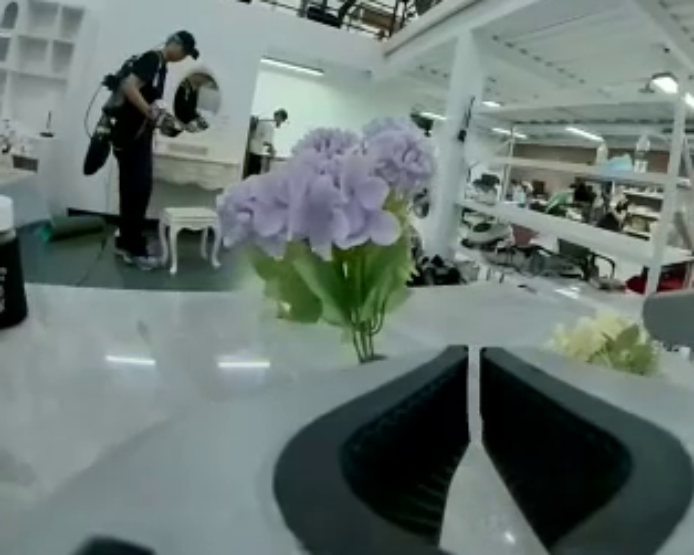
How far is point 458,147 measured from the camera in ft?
8.902

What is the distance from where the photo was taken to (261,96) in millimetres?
5004

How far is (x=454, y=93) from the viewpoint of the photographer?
2.649 meters

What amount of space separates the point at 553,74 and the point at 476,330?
4.316 metres

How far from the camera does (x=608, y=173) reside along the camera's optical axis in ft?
4.448

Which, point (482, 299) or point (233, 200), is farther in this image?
point (482, 299)

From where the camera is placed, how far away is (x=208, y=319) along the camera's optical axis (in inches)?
22.21

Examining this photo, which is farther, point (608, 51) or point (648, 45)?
point (608, 51)

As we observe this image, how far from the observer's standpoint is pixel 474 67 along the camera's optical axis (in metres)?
2.504

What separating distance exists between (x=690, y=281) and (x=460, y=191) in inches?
80.37

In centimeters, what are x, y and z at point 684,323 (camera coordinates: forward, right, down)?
(10.3, 14.4, 3.3)

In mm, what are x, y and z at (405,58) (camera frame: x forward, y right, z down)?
(3787, 602, -2855)

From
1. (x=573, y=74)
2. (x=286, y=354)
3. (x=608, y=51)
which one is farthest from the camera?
(x=573, y=74)

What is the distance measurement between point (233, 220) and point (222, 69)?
3.555m

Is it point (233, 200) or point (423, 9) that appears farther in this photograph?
point (423, 9)

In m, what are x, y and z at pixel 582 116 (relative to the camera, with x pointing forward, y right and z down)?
(1.783, 1.644, -1.124)

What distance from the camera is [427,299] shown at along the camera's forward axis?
71.5 cm

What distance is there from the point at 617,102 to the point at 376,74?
167.54 inches

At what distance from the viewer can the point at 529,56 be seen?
9.646 ft

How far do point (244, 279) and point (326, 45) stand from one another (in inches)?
146.07

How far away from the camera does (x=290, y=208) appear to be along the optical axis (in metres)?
0.192

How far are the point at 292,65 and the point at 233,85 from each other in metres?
2.324

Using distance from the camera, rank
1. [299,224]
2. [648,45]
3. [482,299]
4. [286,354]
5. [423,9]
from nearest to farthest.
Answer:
[299,224] → [286,354] → [482,299] → [648,45] → [423,9]
